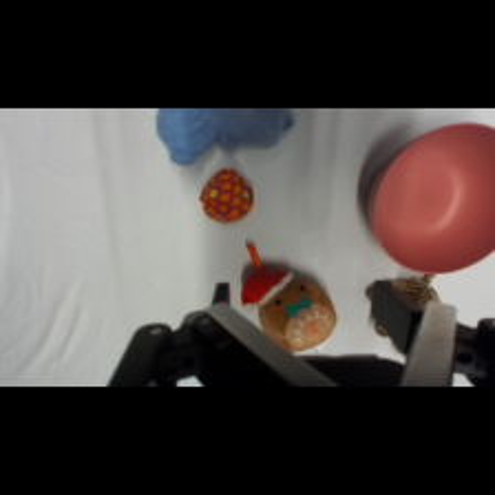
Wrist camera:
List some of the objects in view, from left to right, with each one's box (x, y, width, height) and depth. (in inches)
blue plush toy: [157, 108, 137, 58]; 11.1 in
orange patterned ball: [201, 170, 53, 53]; 12.5 in
gingerbread plush toy: [241, 243, 97, 111]; 13.3 in
pink bowl: [371, 124, 124, 150]; 14.2 in

